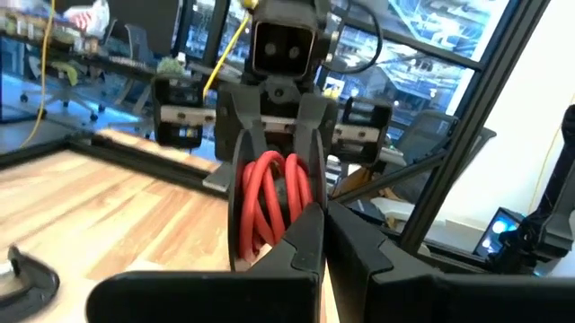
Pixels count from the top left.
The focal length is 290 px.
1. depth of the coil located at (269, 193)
About 113 mm.
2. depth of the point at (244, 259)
About 114 mm.
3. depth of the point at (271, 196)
About 113 mm.
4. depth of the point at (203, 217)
About 516 mm.
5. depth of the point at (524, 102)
About 2358 mm.
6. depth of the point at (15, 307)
About 265 mm.
